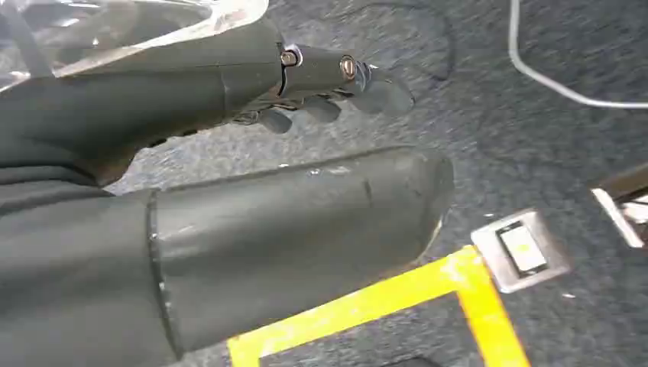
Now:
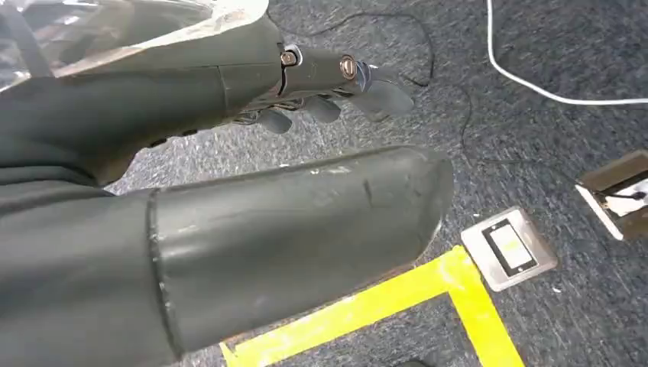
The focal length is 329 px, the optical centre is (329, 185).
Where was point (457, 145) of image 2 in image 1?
[473, 143]
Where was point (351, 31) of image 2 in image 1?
[369, 21]
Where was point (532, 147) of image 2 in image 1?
[551, 148]
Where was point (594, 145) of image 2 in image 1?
[616, 149]
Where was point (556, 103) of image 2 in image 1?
[578, 104]
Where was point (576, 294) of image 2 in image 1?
[589, 301]
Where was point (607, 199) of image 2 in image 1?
[626, 205]
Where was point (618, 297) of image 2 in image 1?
[632, 306]
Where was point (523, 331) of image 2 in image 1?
[531, 334]
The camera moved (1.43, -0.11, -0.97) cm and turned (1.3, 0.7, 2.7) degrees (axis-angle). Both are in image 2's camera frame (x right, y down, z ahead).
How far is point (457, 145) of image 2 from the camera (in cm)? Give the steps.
Same point in image 1: (473, 143)
Lens distortion: small
With the camera's turn undone = (473, 143) rotated by (-1.3, -0.7, -2.7) degrees = (466, 144)
Shift in x = 466 - 457 = 9 px, too small to triangulate
Depth ≈ 64.6 cm
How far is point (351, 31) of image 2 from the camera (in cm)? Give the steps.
Same point in image 1: (369, 21)
Lens distortion: small
With the camera's turn undone = (369, 21) rotated by (-1.3, -0.7, -2.7) degrees = (357, 29)
Shift in x = 357 - 351 = 6 px, too small to triangulate
Depth ≈ 78.6 cm
